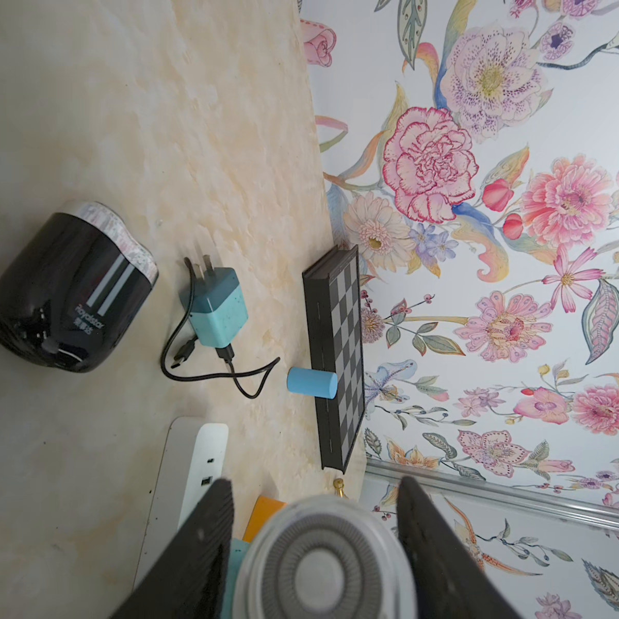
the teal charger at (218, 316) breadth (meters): 0.042
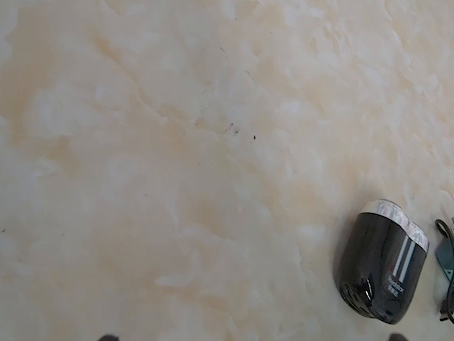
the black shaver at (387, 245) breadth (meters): 0.052
